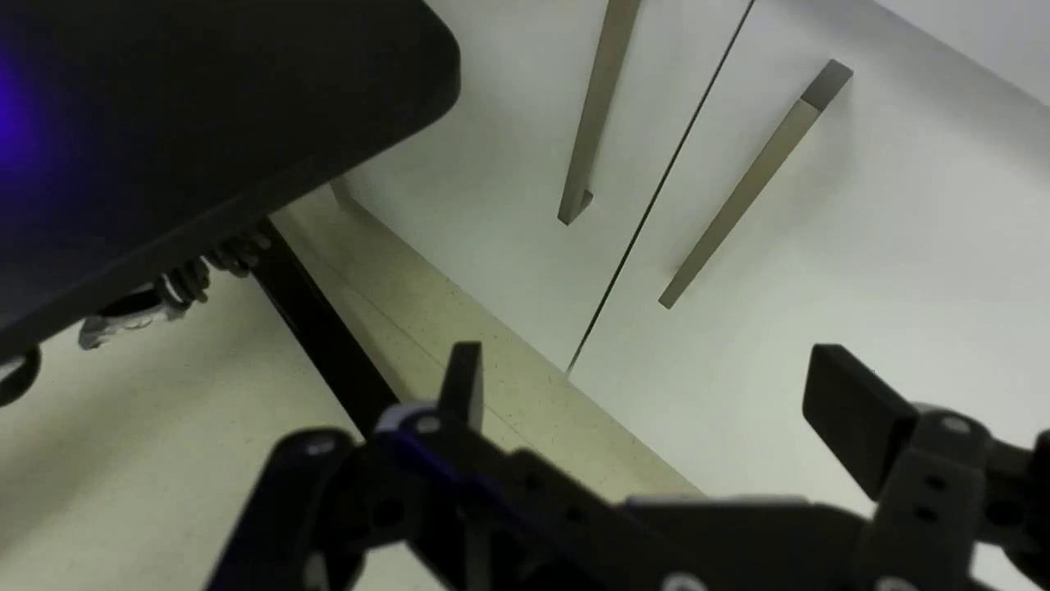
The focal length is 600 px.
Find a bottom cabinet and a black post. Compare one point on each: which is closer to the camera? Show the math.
Bottom cabinet: at (902, 245), depth: about 32.8 cm
Black post: at (319, 327), depth: about 107.3 cm
Comparison: 32.8 < 107.3
Closer: bottom cabinet
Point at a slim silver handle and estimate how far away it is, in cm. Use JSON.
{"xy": [737, 201], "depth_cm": 34.4}
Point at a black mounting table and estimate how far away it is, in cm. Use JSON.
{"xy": [247, 90], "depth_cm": 21.7}
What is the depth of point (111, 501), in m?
0.928
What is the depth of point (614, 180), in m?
0.471
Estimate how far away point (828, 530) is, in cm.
9.0
